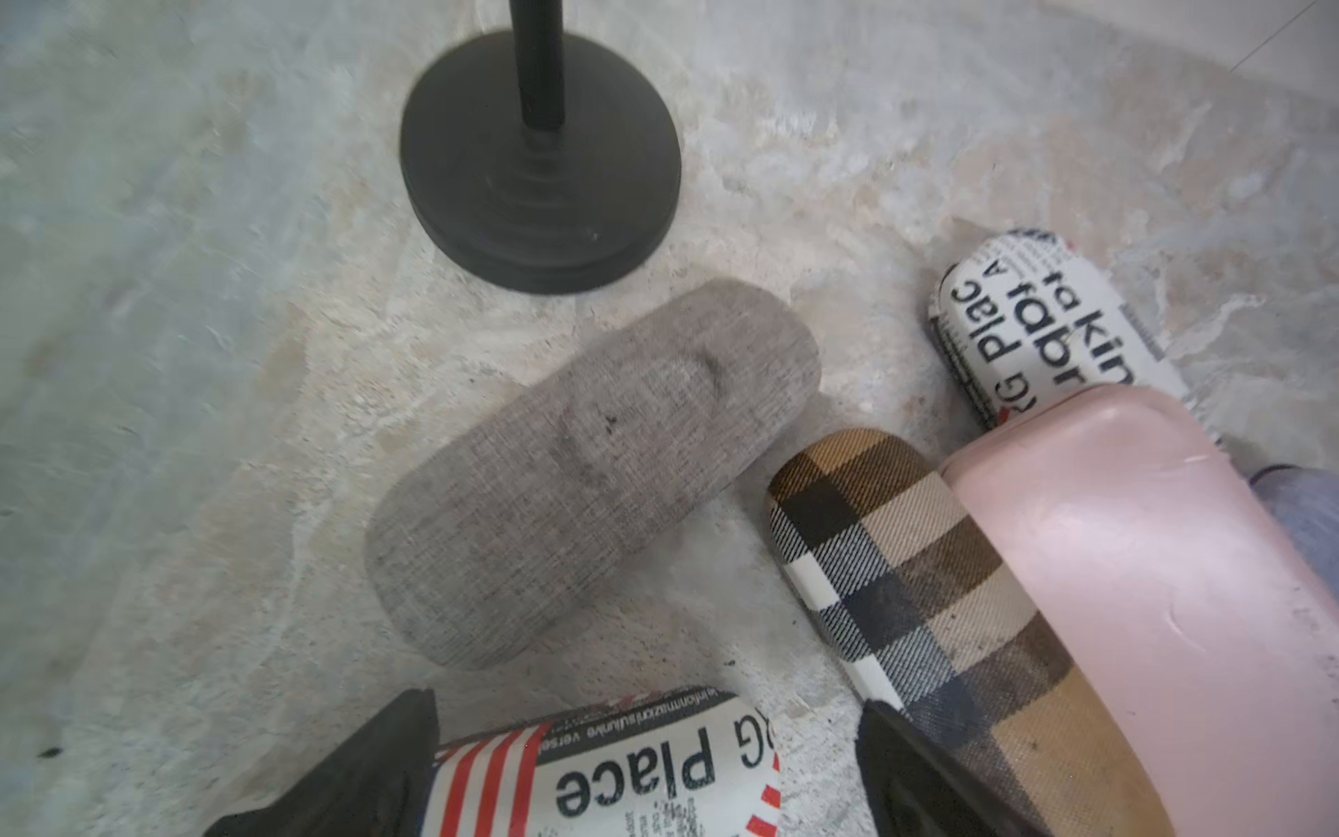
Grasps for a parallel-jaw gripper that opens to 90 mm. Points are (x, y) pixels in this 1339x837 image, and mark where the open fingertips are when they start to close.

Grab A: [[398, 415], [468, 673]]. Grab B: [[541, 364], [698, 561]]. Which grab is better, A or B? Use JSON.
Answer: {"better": "B", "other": "off_balance"}

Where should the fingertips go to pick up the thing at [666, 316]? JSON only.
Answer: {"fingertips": [[552, 363], [684, 559]]}

